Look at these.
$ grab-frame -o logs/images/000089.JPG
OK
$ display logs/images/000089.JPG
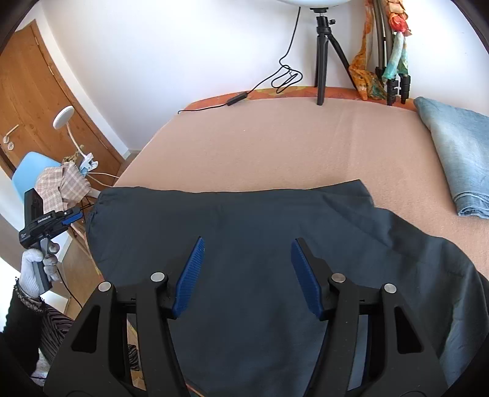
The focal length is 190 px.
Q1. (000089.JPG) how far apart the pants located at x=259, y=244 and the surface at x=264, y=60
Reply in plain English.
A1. approx 48.4 cm

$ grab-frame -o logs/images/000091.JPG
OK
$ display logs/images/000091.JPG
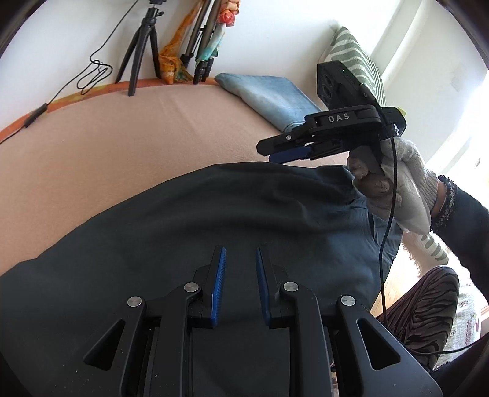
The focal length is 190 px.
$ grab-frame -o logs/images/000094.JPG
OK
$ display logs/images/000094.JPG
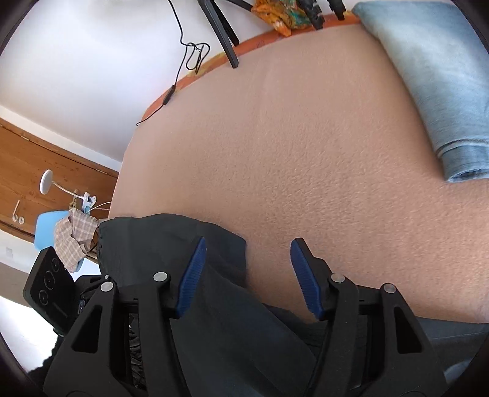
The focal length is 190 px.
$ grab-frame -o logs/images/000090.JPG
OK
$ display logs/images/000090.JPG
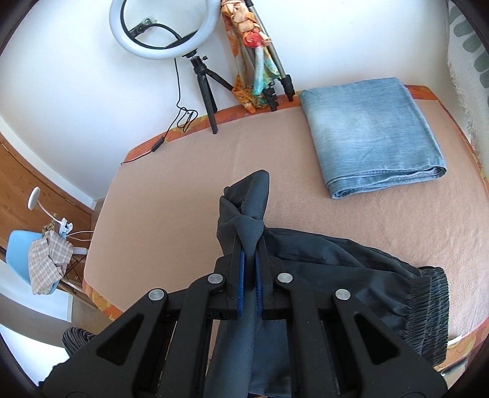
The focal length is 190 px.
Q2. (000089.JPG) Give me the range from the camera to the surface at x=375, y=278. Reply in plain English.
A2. The surface at x=375, y=278 sits about 13.2 cm away.

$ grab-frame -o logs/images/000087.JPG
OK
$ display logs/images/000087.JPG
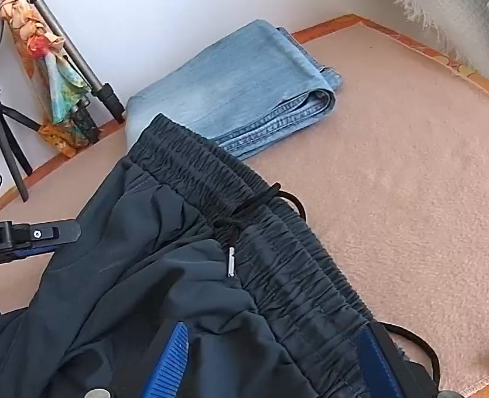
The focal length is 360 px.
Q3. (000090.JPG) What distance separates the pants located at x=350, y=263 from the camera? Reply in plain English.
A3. It's 19.4 cm away.

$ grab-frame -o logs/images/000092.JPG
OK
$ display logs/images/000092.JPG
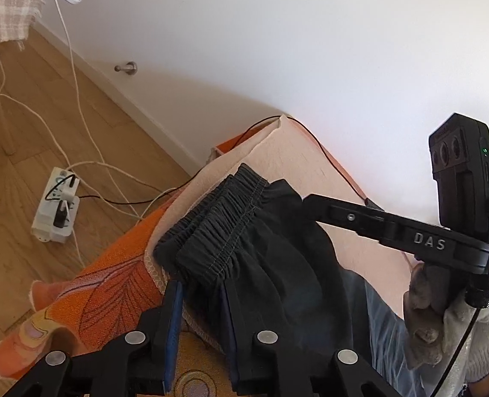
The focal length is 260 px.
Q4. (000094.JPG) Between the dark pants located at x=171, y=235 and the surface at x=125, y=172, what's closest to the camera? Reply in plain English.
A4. the dark pants located at x=171, y=235

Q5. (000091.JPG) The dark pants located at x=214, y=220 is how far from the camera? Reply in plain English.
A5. 18.9 cm or so.

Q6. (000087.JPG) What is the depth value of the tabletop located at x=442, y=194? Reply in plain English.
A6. About 24.4 cm from the camera.

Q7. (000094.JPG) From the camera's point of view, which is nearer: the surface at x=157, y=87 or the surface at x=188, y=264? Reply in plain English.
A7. The surface at x=188, y=264, I think.

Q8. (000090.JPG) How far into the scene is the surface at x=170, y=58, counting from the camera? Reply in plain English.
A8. Somewhere near 32.9 cm.

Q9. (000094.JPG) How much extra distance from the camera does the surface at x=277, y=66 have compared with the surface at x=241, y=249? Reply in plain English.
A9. Around 5.1 cm, I think.

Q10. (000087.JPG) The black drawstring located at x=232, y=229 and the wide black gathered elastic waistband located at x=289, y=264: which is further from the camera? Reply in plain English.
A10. The more distant is the black drawstring.

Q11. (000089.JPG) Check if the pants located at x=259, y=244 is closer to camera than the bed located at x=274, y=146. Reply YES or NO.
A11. YES

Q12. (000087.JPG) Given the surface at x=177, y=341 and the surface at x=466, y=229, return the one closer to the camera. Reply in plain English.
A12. It looks like the surface at x=177, y=341 is nearer.

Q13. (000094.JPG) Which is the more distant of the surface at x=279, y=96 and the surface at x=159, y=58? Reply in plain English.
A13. The surface at x=159, y=58 is the farther one.

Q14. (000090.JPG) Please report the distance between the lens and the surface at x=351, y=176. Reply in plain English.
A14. The surface at x=351, y=176 sits about 24.4 cm away.

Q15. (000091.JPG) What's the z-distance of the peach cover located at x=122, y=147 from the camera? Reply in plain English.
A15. Its depth is about 21.4 cm.

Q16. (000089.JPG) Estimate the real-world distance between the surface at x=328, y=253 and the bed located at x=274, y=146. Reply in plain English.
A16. Around 20.8 cm, point to point.

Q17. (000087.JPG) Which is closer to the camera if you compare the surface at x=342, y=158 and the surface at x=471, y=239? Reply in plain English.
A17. The surface at x=471, y=239 is in front.

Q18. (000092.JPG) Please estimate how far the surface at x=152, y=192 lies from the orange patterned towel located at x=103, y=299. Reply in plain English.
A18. Looks like 59.8 cm.

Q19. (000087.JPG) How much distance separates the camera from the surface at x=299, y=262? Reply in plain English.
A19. It's about 21.9 cm away.

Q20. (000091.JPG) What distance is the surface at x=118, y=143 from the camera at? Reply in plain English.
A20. Close to 21.4 cm.

